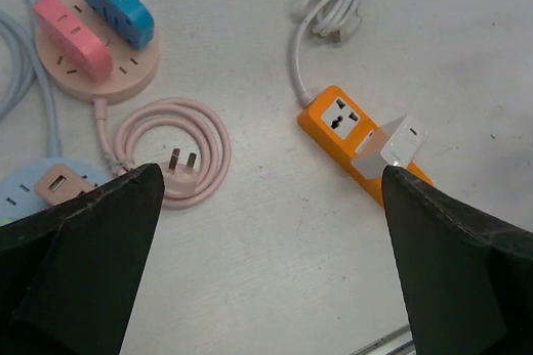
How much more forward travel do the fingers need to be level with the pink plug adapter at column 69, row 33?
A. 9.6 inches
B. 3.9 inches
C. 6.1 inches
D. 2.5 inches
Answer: C.
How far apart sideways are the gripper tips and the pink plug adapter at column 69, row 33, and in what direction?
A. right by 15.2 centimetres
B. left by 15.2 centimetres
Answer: B.
